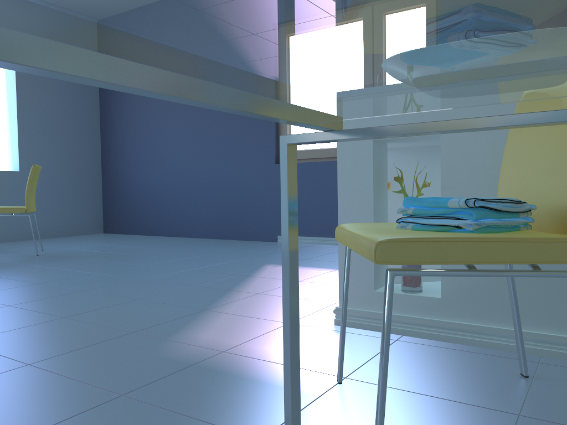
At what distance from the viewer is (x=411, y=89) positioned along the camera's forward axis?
0.59 meters

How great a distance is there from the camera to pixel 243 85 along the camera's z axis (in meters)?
0.55

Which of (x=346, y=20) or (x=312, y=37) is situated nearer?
(x=346, y=20)

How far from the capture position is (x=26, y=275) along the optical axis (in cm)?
284

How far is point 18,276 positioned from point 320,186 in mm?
2378

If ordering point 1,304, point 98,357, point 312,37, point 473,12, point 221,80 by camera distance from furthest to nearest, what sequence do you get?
point 1,304, point 98,357, point 221,80, point 312,37, point 473,12

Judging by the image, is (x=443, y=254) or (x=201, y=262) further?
(x=201, y=262)

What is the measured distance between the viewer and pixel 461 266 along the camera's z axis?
1449 mm

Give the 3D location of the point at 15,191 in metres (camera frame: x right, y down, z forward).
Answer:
(-2.71, -0.21, 4.97)

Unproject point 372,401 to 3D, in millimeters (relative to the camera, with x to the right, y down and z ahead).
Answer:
(194, 410, 1065)

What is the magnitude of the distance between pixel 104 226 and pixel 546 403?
5.49m

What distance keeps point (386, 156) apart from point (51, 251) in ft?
10.8

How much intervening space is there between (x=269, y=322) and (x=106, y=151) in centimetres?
463

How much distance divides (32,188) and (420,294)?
3304mm

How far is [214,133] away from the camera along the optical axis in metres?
4.83

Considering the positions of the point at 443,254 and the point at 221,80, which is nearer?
the point at 221,80

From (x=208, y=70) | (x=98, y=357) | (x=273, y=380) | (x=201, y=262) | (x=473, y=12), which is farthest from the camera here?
(x=201, y=262)

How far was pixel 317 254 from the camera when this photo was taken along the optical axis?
3.58 meters

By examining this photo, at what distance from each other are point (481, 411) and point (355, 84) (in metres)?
0.78

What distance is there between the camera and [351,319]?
1.64 meters

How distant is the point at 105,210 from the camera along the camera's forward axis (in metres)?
5.80

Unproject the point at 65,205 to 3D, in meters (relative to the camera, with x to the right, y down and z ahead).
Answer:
(-2.41, -0.08, 5.42)

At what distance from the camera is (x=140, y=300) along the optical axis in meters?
2.12
